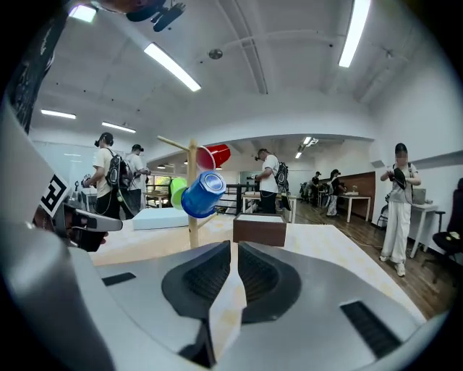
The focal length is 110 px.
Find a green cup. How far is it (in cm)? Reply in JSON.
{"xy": [179, 185], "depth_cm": 25.7}
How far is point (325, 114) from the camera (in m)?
1.912
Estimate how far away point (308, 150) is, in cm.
450.7
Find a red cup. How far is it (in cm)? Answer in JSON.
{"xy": [211, 157], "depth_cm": 27.0}
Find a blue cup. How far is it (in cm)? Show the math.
Pixel: (200, 198)
Opposite edges: (192, 183), (215, 205)
Size in the image = sqrt((215 - 192)^2 + (205 - 183)^2) = 32 px
Physical size ≈ 5.3 cm
Depth = focal length * physical size / size in the image = 110 * 5.3 / 32 = 18.2 cm
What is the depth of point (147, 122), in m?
3.612
